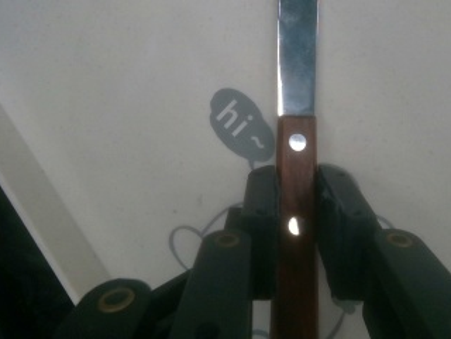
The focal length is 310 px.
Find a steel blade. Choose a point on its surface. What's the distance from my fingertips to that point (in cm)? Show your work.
Where the fingertips would meet: pixel (292, 187), depth ≈ 11.2 cm
Steel blade: pixel (298, 50), depth ≈ 9.2 cm
Forward = object depth − fingertip depth = 9.2 − 11.2 = -2.0 cm
Right of the fingertips ≈ 0.0 cm
Down from the fingertips ≈ -4.2 cm
Distance = √(forward² + right² + down²) = √((-2.0)² + 0.0² + (-4.2)²) = 4.7 cm
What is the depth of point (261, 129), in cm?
11.9
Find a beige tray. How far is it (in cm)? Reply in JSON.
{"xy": [429, 106], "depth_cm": 11.1}
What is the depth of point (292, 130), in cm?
9.1
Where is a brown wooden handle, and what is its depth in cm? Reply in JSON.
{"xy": [296, 212], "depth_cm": 8.9}
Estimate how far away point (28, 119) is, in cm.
13.0
